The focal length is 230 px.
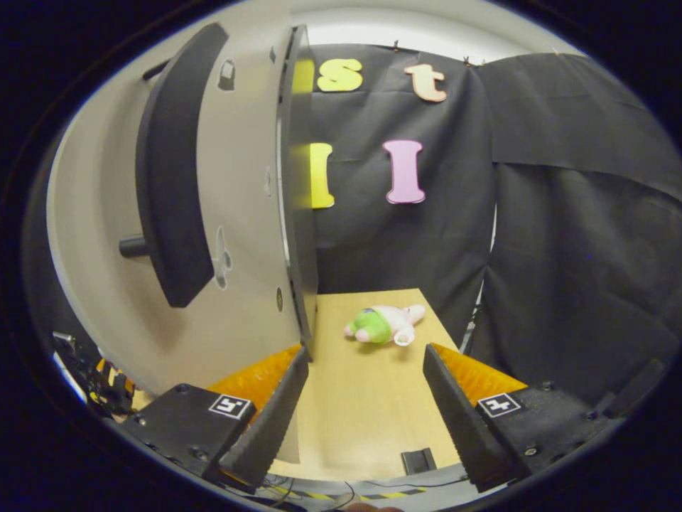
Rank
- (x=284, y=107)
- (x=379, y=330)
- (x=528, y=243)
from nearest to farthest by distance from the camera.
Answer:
(x=284, y=107) < (x=379, y=330) < (x=528, y=243)

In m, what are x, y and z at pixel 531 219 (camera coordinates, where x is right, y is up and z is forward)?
(0.742, 0.173, 0.650)

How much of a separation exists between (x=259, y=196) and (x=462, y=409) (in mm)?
313

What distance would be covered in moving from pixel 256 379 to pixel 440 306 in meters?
1.05

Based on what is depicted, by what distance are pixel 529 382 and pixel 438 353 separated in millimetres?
1065

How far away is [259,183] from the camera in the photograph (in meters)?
0.28

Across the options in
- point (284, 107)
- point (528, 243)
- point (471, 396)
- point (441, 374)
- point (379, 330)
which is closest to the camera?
point (471, 396)

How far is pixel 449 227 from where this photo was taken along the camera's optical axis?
35.95 inches

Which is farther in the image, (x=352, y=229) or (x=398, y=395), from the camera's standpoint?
(x=352, y=229)

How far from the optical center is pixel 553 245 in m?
0.55

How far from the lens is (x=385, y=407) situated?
13.85 inches

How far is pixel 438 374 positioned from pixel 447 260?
93.6 centimetres

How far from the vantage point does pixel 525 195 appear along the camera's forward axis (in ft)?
2.17

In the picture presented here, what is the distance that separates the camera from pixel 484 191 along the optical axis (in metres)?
0.86

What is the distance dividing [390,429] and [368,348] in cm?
26.3

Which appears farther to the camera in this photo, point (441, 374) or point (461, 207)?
point (461, 207)

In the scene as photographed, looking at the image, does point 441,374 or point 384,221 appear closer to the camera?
point 441,374

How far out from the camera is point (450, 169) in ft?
2.84

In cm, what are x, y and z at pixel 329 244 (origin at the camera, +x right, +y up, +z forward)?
(-4.6, 5.2, 88.8)

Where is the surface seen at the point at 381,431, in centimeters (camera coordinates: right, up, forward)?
(6.5, -36.7, 29.5)

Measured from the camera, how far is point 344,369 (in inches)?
18.57

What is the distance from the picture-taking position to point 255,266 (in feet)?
0.85

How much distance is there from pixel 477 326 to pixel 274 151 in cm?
124.4
